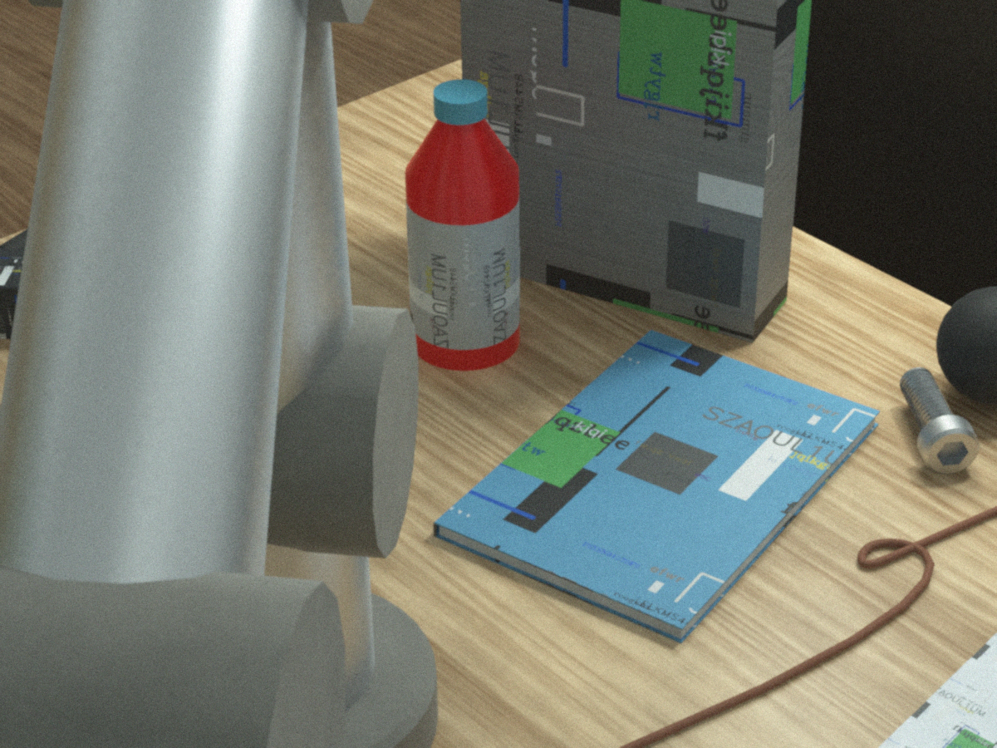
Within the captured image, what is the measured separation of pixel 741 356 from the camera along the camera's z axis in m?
1.223

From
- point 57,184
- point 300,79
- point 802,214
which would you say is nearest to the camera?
point 57,184

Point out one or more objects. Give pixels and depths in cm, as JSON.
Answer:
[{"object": "book", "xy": [660, 483], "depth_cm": 110.7}, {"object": "bolt", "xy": [938, 425], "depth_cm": 111.5}]

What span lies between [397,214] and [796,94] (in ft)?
0.999

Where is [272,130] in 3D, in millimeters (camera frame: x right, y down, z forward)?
(-70, -75, 638)

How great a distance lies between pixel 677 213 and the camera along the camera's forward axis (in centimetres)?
121.2

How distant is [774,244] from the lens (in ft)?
4.001

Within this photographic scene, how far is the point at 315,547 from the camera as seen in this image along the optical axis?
0.856 metres

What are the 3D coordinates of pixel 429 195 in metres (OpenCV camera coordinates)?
(-0.038, -0.099, 1.152)

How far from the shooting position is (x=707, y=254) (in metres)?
1.217

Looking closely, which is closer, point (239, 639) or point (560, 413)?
point (239, 639)

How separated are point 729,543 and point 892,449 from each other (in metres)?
0.137

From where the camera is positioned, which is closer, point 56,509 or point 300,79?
point 56,509

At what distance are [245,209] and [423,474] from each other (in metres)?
0.527

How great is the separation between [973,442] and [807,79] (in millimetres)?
538

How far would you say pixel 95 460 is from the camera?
1.829 ft

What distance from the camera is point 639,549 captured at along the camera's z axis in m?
1.061

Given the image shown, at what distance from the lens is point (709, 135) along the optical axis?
117.4 centimetres
